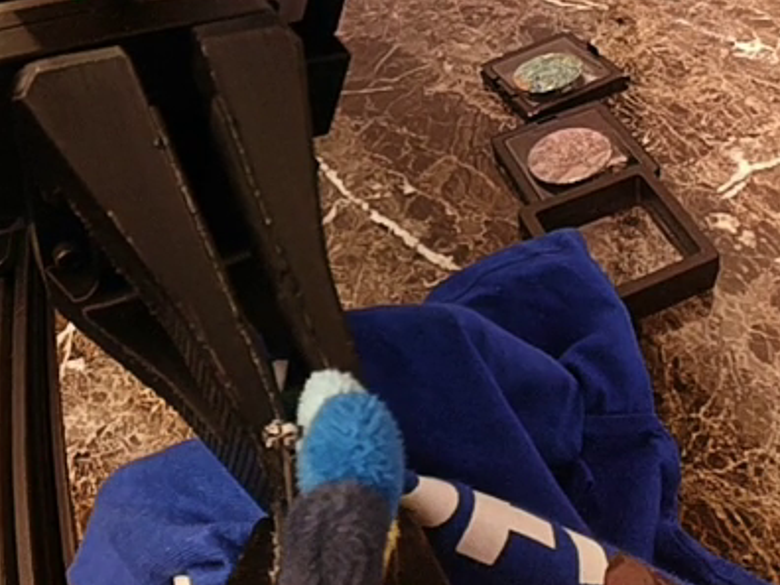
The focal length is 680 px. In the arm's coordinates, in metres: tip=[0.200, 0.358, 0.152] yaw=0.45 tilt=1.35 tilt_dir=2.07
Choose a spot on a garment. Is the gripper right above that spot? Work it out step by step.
Garment: at (572, 398)
Where the gripper would land: (339, 543)
Offset right in the image ≈ 0.054 m
Offset up in the image ≈ 0.083 m
Image right, in the arm's axes = (cos(yaw), sin(yaw)) = (cos(0.45), sin(0.45)) = (0.900, 0.435)
Image up, in the arm's axes = (-sin(yaw), cos(yaw)) = (-0.435, 0.900)
Move = offset right × image right + offset up × image up = 0.054 × (0.900, 0.435) + 0.083 × (-0.435, 0.900) = (0.012, 0.098) m
New position = tip + move = (0.200, 0.358) + (0.012, 0.098) = (0.212, 0.456) m
Length of the move = √(0.012² + 0.098²) = 0.099 m
Lined up (within 0.02 m)? 0.099 ≥ 0.02, so no
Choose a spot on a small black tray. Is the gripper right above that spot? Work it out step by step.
Small black tray: at (601, 81)
Where the gripper would land: (339, 543)
Offset right in the image ≈ 0.131 m
Offset up in the image ≈ 0.297 m
Image right, in the arm's axes = (cos(yaw), sin(yaw)) = (cos(0.45), sin(0.45)) = (0.900, 0.435)
Image up, in the arm's axes = (-sin(yaw), cos(yaw)) = (-0.435, 0.900)
Move = offset right × image right + offset up × image up = 0.131 × (0.900, 0.435) + 0.297 × (-0.435, 0.900) = (-0.011, 0.324) m
New position = tip + move = (0.200, 0.358) + (-0.011, 0.324) = (0.189, 0.682) m
Length of the move = √((-0.011)² + 0.324²) = 0.324 m
Lined up (within 0.02 m)? 0.324 ≥ 0.02, so no
